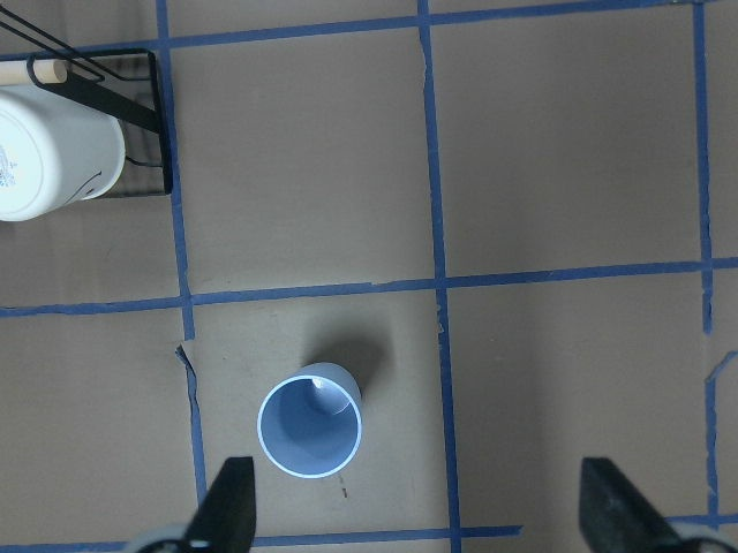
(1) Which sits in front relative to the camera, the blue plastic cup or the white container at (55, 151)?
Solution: The white container.
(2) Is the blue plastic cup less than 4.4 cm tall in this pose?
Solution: No.
